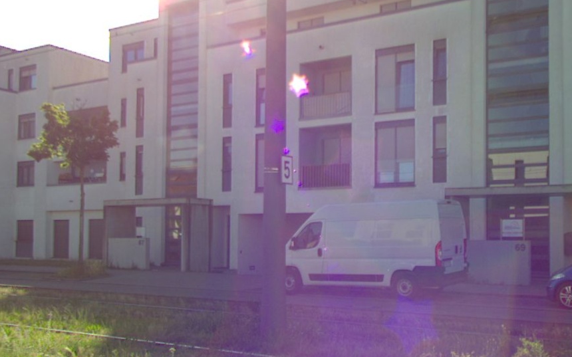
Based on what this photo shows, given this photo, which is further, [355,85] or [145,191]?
[145,191]

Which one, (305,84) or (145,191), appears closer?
(305,84)

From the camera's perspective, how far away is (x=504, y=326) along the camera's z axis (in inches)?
418

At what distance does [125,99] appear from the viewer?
35.8m

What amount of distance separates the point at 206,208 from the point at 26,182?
1760 cm

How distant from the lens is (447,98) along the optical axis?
953 inches

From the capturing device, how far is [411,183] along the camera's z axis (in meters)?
25.1

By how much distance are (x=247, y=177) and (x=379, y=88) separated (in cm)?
708

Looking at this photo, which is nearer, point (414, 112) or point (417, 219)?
point (417, 219)

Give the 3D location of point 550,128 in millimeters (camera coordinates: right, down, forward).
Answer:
(8828, -1623, 21967)

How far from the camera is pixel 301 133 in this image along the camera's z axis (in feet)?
92.0

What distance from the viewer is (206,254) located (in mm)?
27546

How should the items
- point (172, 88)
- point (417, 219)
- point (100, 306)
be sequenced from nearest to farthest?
point (100, 306)
point (417, 219)
point (172, 88)

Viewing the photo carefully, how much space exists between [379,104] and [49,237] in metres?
22.7

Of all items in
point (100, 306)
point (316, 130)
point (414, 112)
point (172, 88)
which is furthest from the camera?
point (172, 88)

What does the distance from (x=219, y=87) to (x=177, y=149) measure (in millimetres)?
4449

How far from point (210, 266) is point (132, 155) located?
8.54 metres

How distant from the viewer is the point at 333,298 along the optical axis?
58.7ft

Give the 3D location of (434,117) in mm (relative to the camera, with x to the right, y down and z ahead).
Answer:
(5495, -2194, 24427)

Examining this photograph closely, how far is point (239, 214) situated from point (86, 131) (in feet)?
26.5

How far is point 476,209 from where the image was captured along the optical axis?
23.1m

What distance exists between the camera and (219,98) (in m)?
30.3

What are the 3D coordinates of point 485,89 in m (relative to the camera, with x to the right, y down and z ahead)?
(7.11, -3.08, 23.64)
